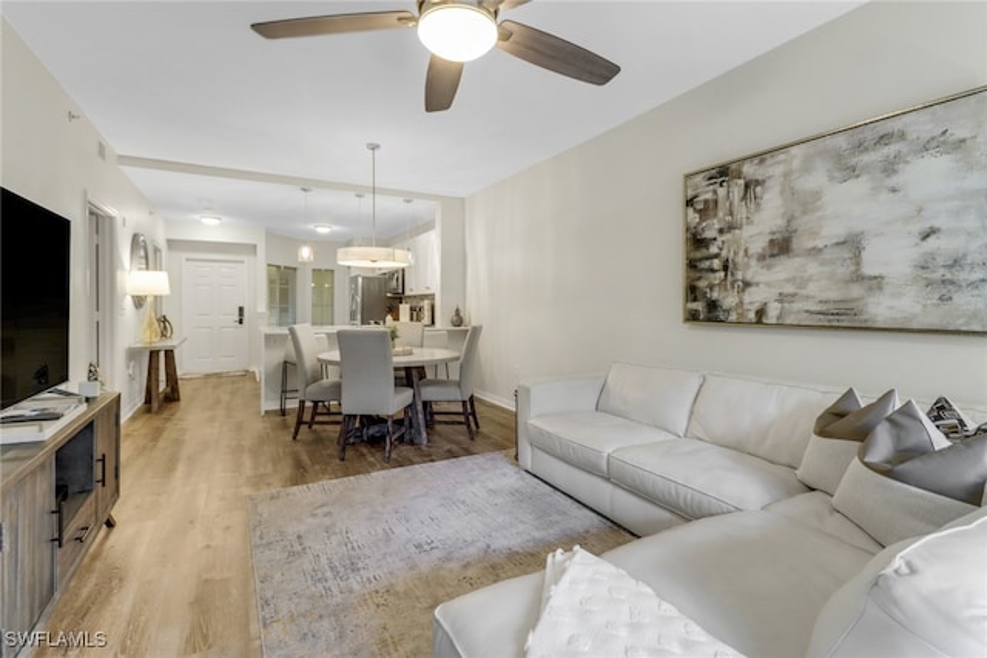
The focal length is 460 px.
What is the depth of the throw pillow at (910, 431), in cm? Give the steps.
Edges: (865, 465), (925, 413)
Actual size ~ 24.3 cm
Size in the image = sqrt((925 - 865)**2 + (465 - 413)**2) = 79 px
Distance = focal length * actual size / size in the image = 460 * 24.3 / 79 = 141.5 cm
